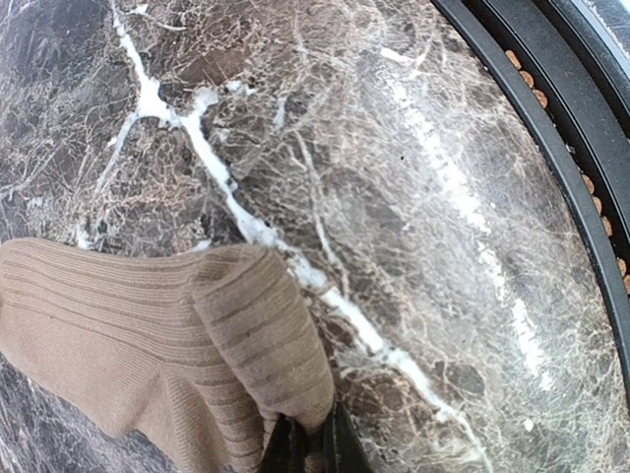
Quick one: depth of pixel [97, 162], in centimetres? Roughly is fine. 12 cm
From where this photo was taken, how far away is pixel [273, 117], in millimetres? 107 mm
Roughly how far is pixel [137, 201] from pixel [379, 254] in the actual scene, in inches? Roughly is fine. 4 in
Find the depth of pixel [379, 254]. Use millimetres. 98 mm
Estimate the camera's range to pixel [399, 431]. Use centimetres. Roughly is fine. 9 cm
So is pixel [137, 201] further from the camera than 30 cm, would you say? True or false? False
